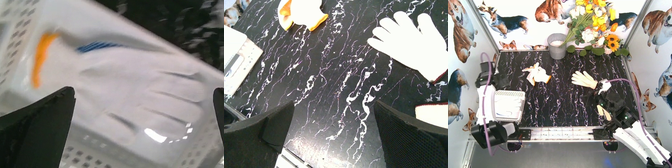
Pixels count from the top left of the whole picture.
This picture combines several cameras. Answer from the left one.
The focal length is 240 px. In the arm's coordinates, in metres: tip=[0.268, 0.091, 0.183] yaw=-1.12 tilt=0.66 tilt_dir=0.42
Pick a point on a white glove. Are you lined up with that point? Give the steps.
White glove: at (137, 84)
Where the gripper would land if lowered vertically: (142, 49)
Offset right in the image ≈ -0.007 m
Offset up in the image ≈ -0.050 m
Image right, in the arm's axes = (cos(yaw), sin(yaw)) = (cos(-1.12), sin(-1.12)) = (0.436, -0.900)
Image up, in the arm's axes = (-sin(yaw), cos(yaw)) = (0.900, 0.436)
Move = offset right × image right + offset up × image up = -0.007 × (0.436, -0.900) + (-0.050) × (0.900, 0.436) = (-0.048, -0.015) m
Target = tip + move = (0.268, 0.091) + (-0.048, -0.015) = (0.220, 0.076) m
Distance to move = √((-0.048)² + (-0.015)²) = 0.050 m
Lined up (within 0.02 m)? 0.050 ≥ 0.02, so no
